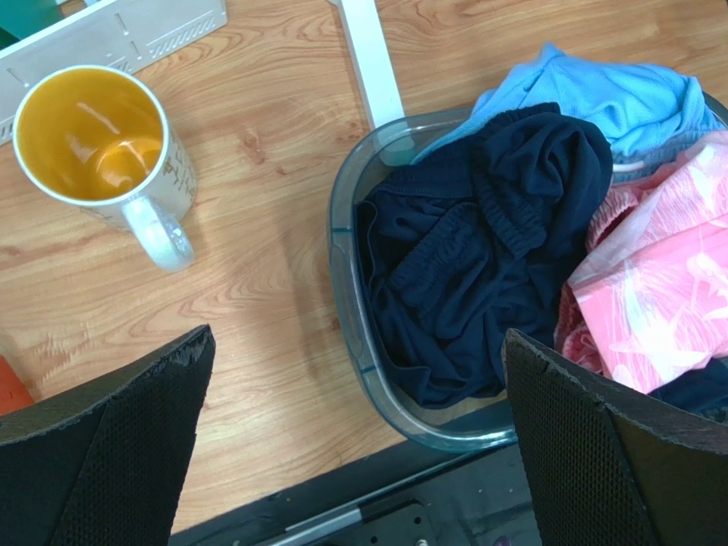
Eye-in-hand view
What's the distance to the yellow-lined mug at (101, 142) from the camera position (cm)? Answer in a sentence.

The yellow-lined mug at (101, 142) lies at roughly 37.2 centimeters from the camera.

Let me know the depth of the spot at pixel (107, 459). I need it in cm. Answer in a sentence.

Relative to the camera, the spot at pixel (107, 459) sits at a depth of 8.5 centimeters.

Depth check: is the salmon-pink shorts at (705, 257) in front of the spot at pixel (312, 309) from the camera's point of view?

yes

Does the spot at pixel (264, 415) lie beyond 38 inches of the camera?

no

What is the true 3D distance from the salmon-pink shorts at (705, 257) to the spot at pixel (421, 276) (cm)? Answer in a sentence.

Measured in 3D, the distance from the salmon-pink shorts at (705, 257) to the spot at pixel (421, 276) is 19.5 centimeters.

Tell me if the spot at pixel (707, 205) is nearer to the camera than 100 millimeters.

no

